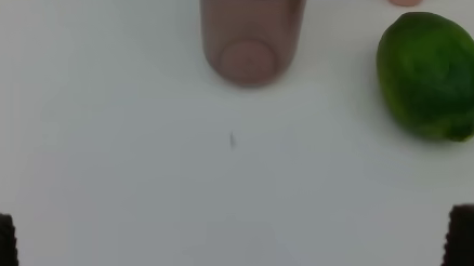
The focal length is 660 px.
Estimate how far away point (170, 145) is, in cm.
43.5
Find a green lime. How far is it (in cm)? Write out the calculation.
Pixel: (434, 74)
Edge pixels: (407, 127), (458, 25)
Size in pixels = sqrt((458 - 407)^2 + (127 - 25)^2) = 114 px
Real size ≈ 7.3 cm
Depth = focal length * real size / size in pixels = 660 * 7.3 / 114 = 42.3 cm
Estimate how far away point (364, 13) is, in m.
0.511
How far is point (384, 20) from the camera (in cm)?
50.7
